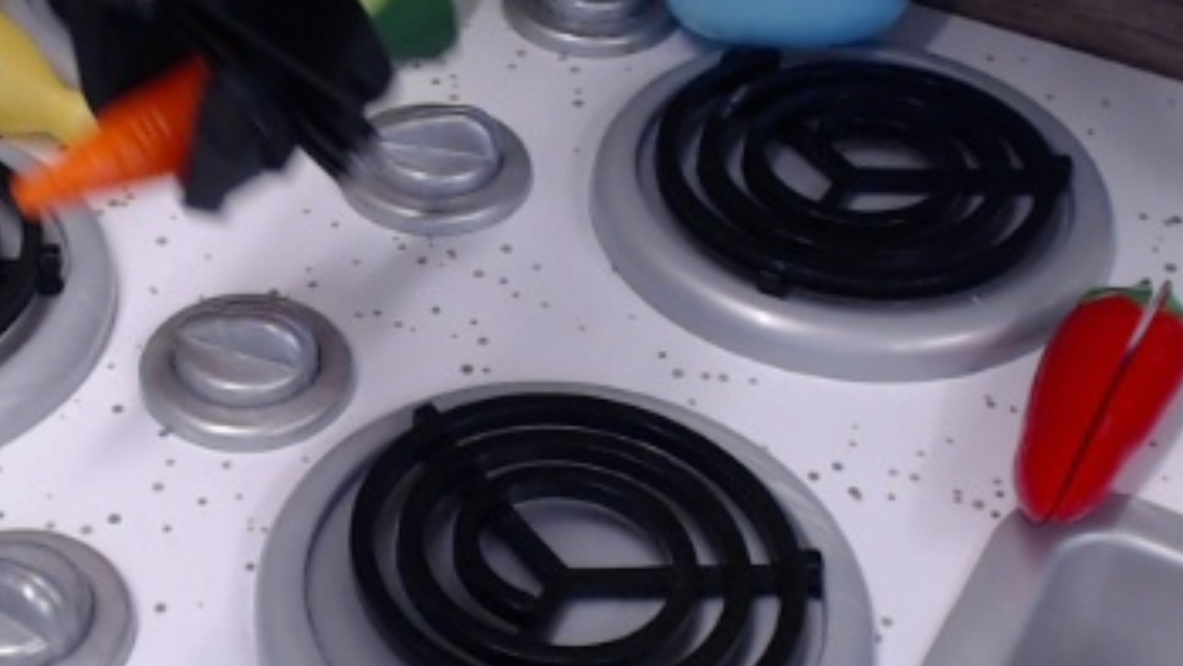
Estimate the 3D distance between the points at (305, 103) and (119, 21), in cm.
5.4
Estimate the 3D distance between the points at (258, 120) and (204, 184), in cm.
3.0
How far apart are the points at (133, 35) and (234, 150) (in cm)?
4.8
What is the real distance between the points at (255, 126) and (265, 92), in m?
0.010
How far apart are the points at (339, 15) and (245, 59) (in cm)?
2.3
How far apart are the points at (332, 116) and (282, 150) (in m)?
0.041
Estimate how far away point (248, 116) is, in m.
0.425
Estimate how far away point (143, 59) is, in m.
0.474
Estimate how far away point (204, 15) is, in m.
0.435
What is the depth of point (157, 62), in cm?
48.0
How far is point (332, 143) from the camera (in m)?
0.424
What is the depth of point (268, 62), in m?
0.422
